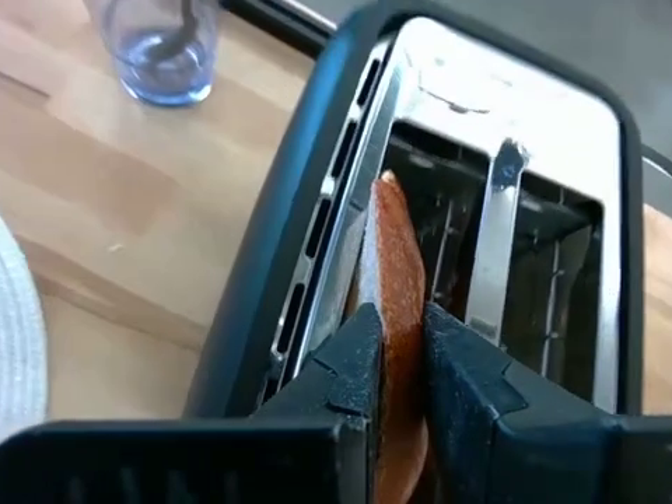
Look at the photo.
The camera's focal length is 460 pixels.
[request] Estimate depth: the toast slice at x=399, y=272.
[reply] 10.0 centimeters
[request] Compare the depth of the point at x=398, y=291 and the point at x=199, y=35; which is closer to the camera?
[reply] the point at x=398, y=291
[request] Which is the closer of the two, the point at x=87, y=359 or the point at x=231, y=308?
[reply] the point at x=231, y=308
